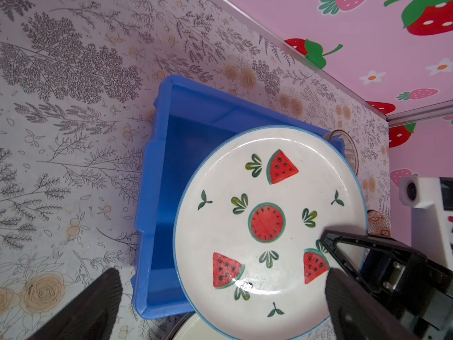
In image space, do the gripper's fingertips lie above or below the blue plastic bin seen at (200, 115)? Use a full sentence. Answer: In the photo, the gripper's fingertips are below the blue plastic bin seen at (200, 115).
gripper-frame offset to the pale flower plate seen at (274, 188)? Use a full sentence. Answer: The hand-frame displacement from the fingertips to the pale flower plate seen at (274, 188) is 2.2 inches right, 1.8 inches down and 5.2 inches forward.
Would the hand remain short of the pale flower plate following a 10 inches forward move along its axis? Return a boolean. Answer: False
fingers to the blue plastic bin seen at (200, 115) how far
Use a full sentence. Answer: The distance separating the blue plastic bin from the fingertips is 10.9 inches.
